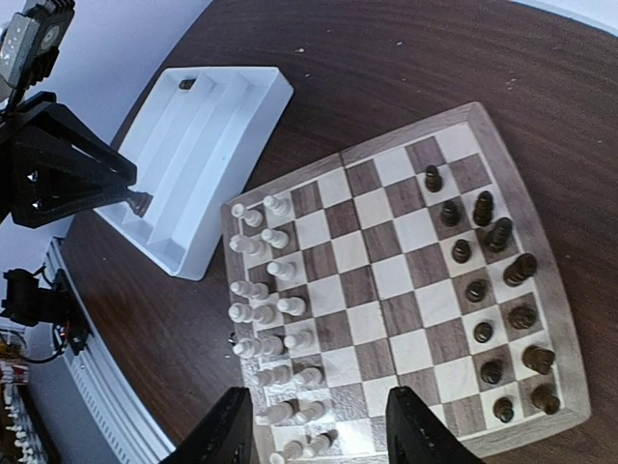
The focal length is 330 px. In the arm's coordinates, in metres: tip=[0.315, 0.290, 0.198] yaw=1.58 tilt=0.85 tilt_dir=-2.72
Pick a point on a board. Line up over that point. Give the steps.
Board: pixel (380, 282)
Going straight down, the gripper lands at: (406, 364)
Offset right in the picture ≈ -0.016 m
Offset up in the picture ≈ 0.066 m
Picture right, in the arm's axes = (cos(yaw), sin(yaw)) = (cos(1.58), sin(1.58)) = (-0.009, 1.000)
Picture up, in the arm's axes = (-sin(yaw), cos(yaw)) = (-1.000, -0.009)
Move = offset right × picture right + offset up × picture up = -0.016 × (-0.009, 1.000) + 0.066 × (-1.000, -0.009) = (-0.066, -0.017) m
Goal = tip + move = (0.315, 0.290) + (-0.066, -0.017) = (0.249, 0.273) m
Distance to move = √((-0.066)² + (-0.017)²) = 0.068 m
Lined up already (within 0.02 m)? 0.068 ≥ 0.02, so no
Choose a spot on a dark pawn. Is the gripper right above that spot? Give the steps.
Dark pawn: pixel (484, 207)
Going straight down, the gripper lands at: (406, 364)
Offset right in the picture ≈ 0.071 m
Offset up in the picture ≈ 0.103 m
Picture right, in the arm's axes = (cos(yaw), sin(yaw)) = (cos(1.58), sin(1.58)) = (-0.009, 1.000)
Picture up, in the arm's axes = (-sin(yaw), cos(yaw)) = (-1.000, -0.009)
Move = offset right × picture right + offset up × picture up = 0.071 × (-0.009, 1.000) + 0.103 × (-1.000, -0.009) = (-0.104, 0.070) m
Goal = tip + move = (0.315, 0.290) + (-0.104, 0.070) = (0.211, 0.360) m
Distance to move = √((-0.104)² + 0.070²) = 0.125 m
Lined up (within 0.02 m)? 0.125 ≥ 0.02, so no
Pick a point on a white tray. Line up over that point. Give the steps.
White tray: pixel (196, 140)
Going straight down, the gripper lands at: (406, 364)
Offset right in the picture ≈ -0.232 m
Offset up in the picture ≈ 0.262 m
Picture right, in the arm's axes = (cos(yaw), sin(yaw)) = (cos(1.58), sin(1.58)) = (-0.009, 1.000)
Picture up, in the arm's axes = (-sin(yaw), cos(yaw)) = (-1.000, -0.009)
Move = offset right × picture right + offset up × picture up = -0.232 × (-0.009, 1.000) + 0.262 × (-1.000, -0.009) = (-0.260, -0.234) m
Goal = tip + move = (0.315, 0.290) + (-0.260, -0.234) = (0.055, 0.056) m
Distance to move = √((-0.260)² + (-0.234)²) = 0.350 m
Lined up already (within 0.02 m)? 0.350 ≥ 0.02, so no
